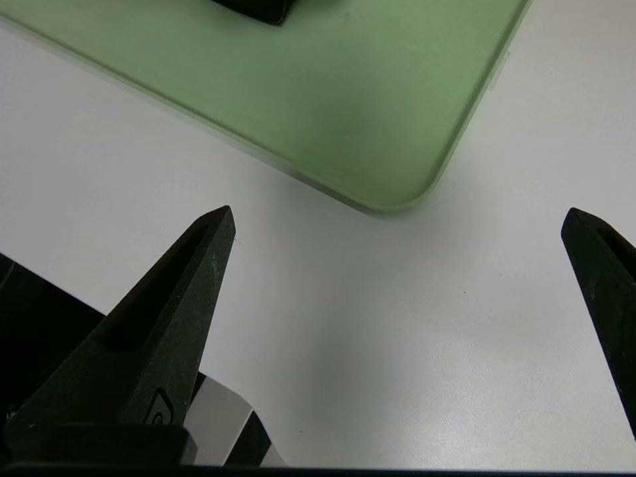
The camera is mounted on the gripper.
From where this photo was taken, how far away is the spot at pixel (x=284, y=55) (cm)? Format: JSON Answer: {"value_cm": 30.1}
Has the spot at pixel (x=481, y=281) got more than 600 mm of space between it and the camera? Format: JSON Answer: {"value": false}
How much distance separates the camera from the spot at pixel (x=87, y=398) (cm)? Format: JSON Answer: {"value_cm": 6.5}
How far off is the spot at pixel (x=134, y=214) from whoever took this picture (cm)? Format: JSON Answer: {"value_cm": 30.4}
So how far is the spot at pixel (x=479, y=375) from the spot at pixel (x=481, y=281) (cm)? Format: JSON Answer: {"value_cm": 5.8}
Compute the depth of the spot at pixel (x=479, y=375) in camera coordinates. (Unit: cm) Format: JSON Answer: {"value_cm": 25.6}
